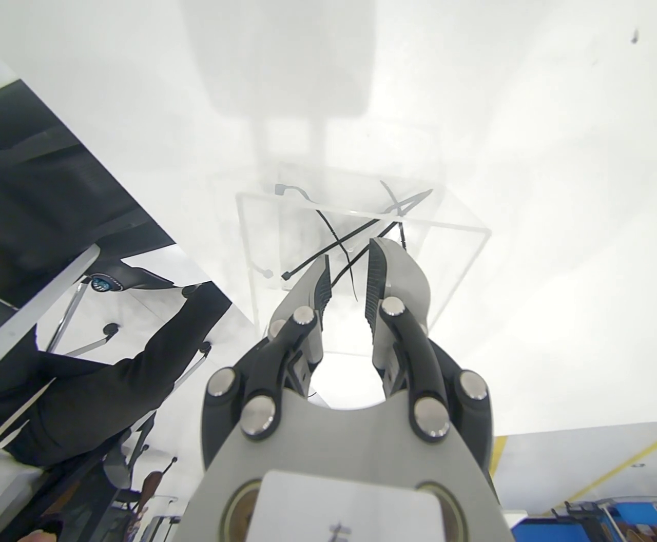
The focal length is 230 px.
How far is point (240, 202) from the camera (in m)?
0.124
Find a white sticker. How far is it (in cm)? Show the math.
Pixel: (295, 507)
Edge pixels: (255, 506), (439, 506)
Size in the image = 439 − 255 = 184 px
Real size ≈ 3.5 cm
Depth = focal length × real size ÷ size in the image = 230 × 3.5 ÷ 184 = 4.4 cm
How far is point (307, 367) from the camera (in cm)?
8.4
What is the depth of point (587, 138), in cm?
10.4
